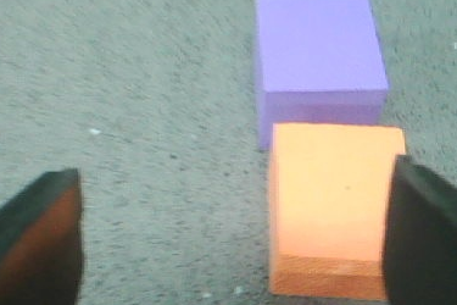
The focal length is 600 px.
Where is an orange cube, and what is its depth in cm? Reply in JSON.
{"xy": [329, 170], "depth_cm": 26.4}
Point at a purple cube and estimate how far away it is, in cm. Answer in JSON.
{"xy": [318, 56], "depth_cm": 29.8}
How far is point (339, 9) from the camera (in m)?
0.315
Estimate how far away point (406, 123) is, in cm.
34.5
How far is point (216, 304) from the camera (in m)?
0.286
